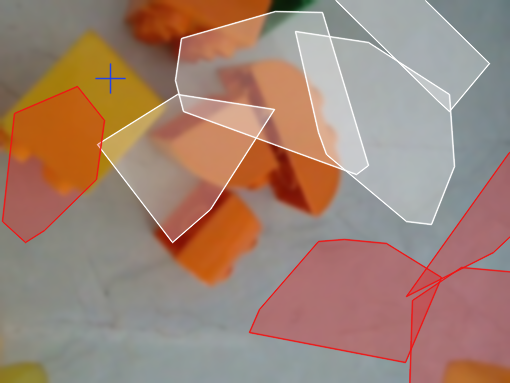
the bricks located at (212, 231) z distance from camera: 16.3 centimeters
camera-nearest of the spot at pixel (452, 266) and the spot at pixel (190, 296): the spot at pixel (190, 296)
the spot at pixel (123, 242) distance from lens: 17.9 centimeters
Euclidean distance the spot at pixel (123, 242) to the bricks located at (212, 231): 4.1 centimeters
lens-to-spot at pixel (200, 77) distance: 18.1 centimeters
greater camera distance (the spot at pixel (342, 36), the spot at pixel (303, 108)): the spot at pixel (342, 36)
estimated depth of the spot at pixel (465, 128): 25.0 centimeters
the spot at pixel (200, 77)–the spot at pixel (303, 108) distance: 4.3 centimeters
